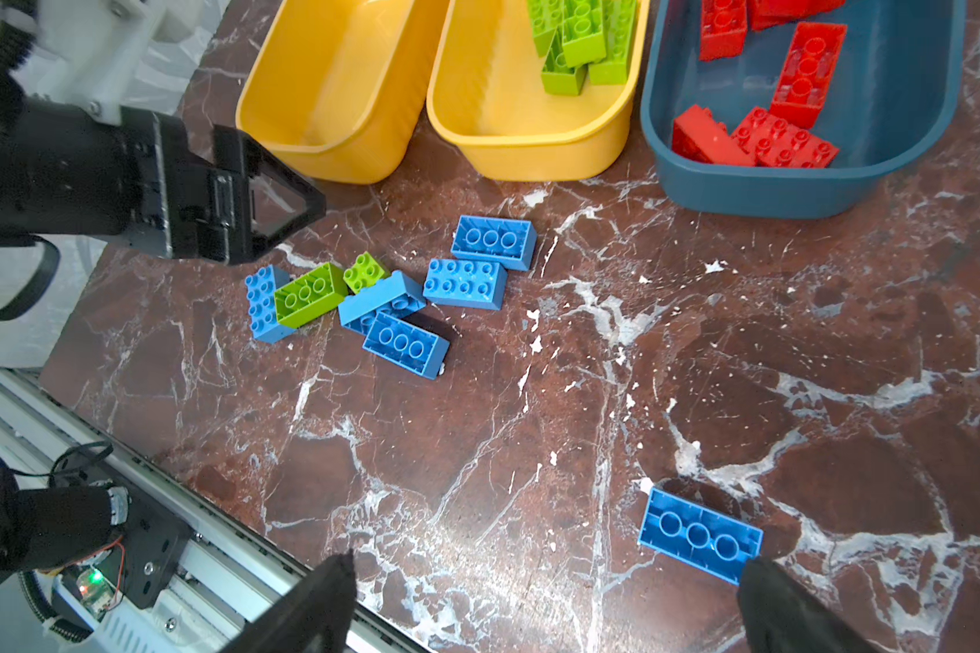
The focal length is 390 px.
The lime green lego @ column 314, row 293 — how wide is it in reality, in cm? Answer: 4.2 centimetres
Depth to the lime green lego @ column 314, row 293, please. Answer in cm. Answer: 36.3 centimetres
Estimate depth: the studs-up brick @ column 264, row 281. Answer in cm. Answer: 37.8 centimetres
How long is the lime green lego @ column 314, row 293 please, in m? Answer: 0.073 metres
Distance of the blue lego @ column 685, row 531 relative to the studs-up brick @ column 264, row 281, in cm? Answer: 41.6 centimetres
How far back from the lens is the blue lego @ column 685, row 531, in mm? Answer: 242 millimetres
